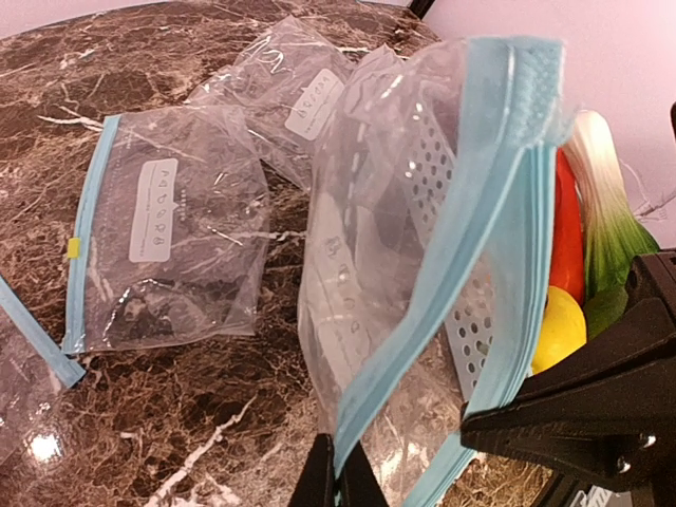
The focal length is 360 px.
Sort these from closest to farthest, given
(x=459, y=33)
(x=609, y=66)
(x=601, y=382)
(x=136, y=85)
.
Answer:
(x=601, y=382)
(x=136, y=85)
(x=609, y=66)
(x=459, y=33)

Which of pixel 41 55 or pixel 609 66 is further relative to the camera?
pixel 609 66

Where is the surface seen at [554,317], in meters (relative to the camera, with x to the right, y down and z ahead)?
(0.156, 0.043, 0.216)

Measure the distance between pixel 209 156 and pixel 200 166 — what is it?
1.3 centimetres

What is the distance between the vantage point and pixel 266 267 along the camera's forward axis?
0.262 metres

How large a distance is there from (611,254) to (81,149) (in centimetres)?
46.1

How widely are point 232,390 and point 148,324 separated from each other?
6.9cm

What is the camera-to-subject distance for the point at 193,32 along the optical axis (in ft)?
1.131

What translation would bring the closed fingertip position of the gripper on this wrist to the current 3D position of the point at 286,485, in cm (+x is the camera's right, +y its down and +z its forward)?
(-3.0, 9.6, 11.0)

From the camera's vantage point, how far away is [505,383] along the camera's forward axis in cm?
9.6

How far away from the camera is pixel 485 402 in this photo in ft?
0.340

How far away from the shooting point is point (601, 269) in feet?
0.864

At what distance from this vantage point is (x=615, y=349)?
8.4cm

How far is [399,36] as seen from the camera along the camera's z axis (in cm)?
51.4

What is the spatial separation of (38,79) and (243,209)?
0.853 feet

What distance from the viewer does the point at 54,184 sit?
0.221 m

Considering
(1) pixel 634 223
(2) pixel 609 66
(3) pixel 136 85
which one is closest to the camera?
(1) pixel 634 223

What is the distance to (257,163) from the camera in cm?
29.7

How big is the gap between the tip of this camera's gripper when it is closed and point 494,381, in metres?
0.051

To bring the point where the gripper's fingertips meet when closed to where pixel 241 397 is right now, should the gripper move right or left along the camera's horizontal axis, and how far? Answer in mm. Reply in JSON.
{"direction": "left", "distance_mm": 59}

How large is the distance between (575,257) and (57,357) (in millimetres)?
408

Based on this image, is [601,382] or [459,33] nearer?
[601,382]

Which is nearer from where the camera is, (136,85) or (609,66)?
(136,85)

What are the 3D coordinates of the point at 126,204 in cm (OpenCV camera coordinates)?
(-14.5, -3.6, 23.1)

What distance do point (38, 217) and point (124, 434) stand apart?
0.166 m

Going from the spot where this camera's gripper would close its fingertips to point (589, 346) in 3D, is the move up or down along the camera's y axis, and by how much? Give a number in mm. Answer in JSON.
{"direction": "up", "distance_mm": 25}

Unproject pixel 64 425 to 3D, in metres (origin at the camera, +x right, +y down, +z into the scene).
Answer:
(-0.163, 0.105, 0.165)
